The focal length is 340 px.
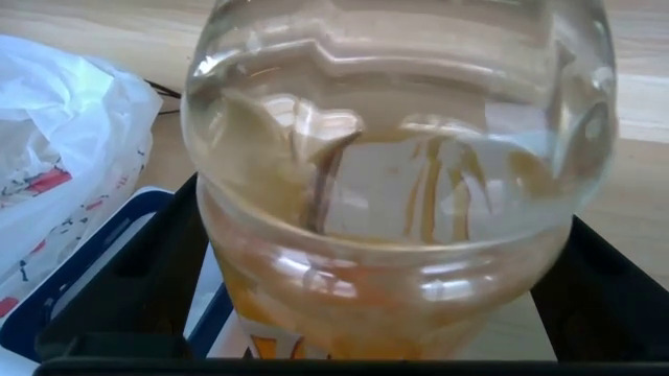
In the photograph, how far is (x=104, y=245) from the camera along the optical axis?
6.68 inches

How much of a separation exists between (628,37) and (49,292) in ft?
1.638

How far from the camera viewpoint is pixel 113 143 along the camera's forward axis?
0.270 meters

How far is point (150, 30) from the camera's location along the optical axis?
465 millimetres

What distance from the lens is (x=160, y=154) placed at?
36.8 cm

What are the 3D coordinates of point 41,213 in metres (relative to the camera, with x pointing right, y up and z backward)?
(-0.185, -0.015, -0.217)

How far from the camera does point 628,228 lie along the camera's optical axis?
29.4 cm

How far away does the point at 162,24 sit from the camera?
45.6cm

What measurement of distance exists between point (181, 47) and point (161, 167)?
0.215 m

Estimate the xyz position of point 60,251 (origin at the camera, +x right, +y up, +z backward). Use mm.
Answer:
(-174, -39, -218)

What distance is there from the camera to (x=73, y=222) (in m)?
0.227

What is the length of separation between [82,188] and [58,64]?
185 mm

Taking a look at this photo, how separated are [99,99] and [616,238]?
0.472m

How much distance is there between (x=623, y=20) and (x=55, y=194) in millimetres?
506

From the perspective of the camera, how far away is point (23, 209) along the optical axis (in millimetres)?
213

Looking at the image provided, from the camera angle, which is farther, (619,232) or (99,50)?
(99,50)

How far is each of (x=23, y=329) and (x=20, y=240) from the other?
0.307 feet

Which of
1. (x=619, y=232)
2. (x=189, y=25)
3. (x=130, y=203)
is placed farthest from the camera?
(x=189, y=25)

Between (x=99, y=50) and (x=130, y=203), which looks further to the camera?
(x=99, y=50)

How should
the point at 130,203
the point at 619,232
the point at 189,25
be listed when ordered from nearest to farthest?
the point at 130,203, the point at 619,232, the point at 189,25

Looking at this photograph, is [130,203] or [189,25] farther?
[189,25]

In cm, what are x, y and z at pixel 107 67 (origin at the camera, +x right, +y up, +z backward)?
(-22.1, 11.9, -33.4)

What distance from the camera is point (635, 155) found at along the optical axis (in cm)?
38.2
